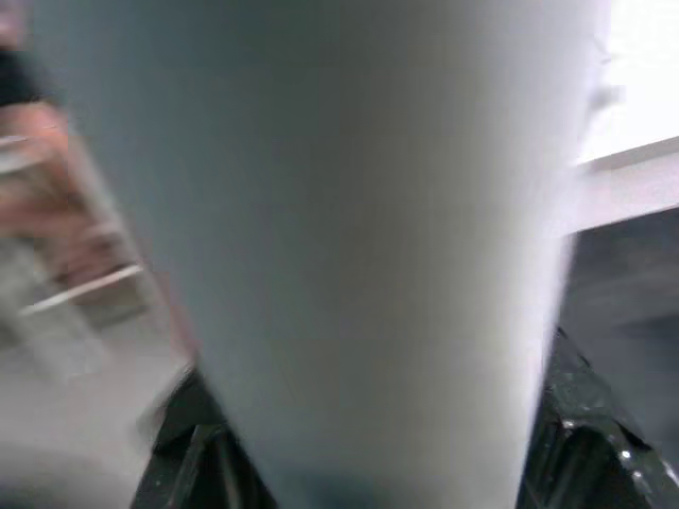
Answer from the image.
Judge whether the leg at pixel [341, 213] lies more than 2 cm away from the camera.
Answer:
yes
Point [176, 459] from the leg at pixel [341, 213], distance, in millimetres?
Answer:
44 mm
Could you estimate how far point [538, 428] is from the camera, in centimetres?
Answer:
6.2 cm
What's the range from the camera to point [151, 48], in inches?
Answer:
1.4 in
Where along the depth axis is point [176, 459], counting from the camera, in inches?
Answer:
2.4 in
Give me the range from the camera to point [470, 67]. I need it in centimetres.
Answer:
3.9 cm
